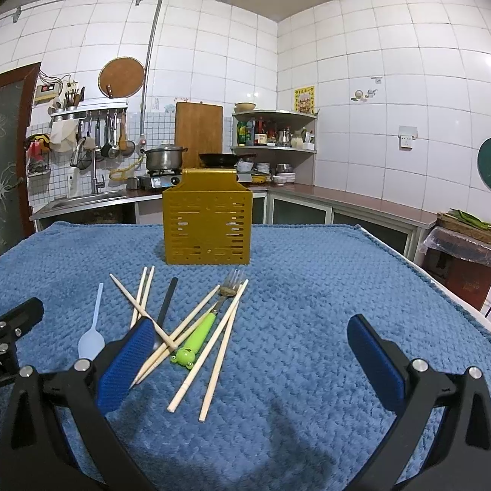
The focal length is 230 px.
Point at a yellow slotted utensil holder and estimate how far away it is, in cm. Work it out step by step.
Pixel: (207, 227)
Edges: (162, 216), (252, 216)
Apparent size = 252 - 162 = 90 px
Physical size ~ 15.2 cm
Depth = focal length * physical size / apparent size = 230 * 15.2 / 90 = 38.8 cm
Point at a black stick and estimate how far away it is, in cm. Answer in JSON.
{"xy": [167, 300], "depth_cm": 29.6}
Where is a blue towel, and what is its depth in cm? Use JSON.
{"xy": [325, 302], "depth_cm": 30.9}
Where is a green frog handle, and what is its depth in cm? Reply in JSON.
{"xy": [208, 325], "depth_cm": 24.4}
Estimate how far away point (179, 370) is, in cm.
19.0
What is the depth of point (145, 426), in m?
0.128
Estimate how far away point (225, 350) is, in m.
0.220
